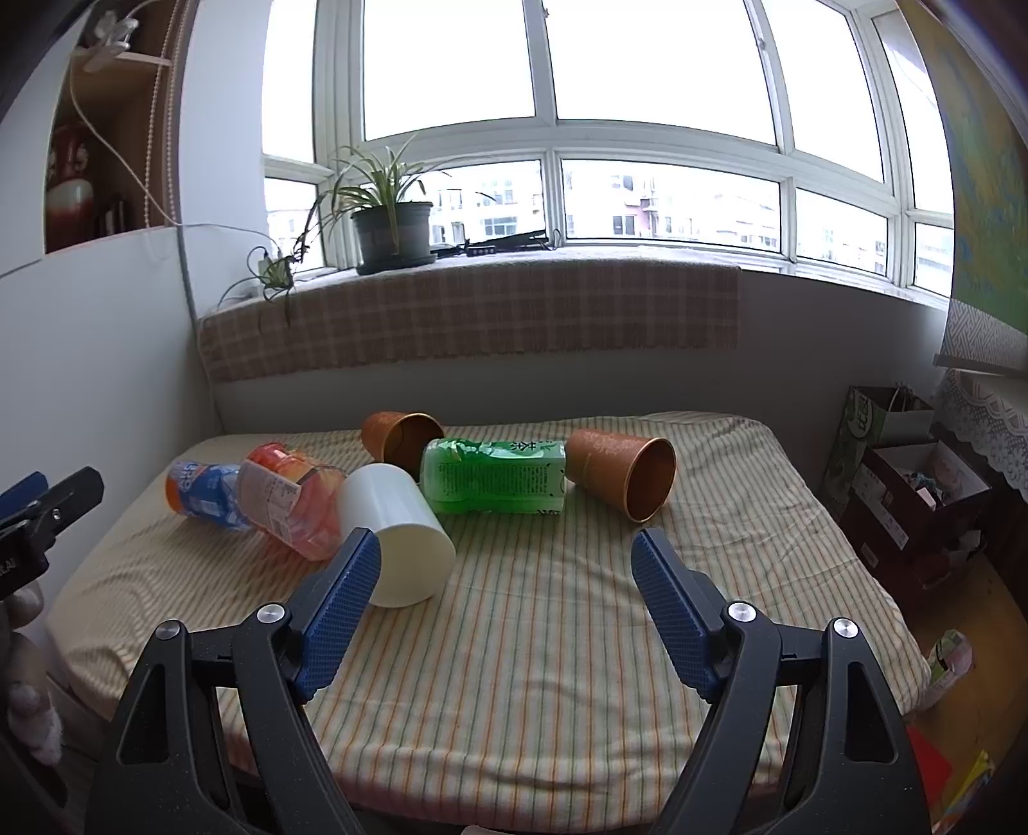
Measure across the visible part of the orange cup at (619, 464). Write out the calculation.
Physical span ≈ 6.0 cm
Opposite edges: (614, 509), (623, 434)
Span in pixels = √((623 − 614)² + (509 − 434)²) = 76 px
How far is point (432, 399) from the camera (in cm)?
59.0
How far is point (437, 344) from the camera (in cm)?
55.5
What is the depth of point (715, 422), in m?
0.43
